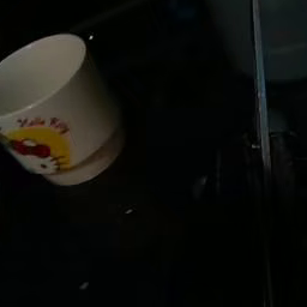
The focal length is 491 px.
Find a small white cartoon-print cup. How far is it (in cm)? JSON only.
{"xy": [48, 108], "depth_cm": 29.9}
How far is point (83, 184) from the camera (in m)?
0.35
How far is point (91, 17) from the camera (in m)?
0.43
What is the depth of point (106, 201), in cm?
32.9
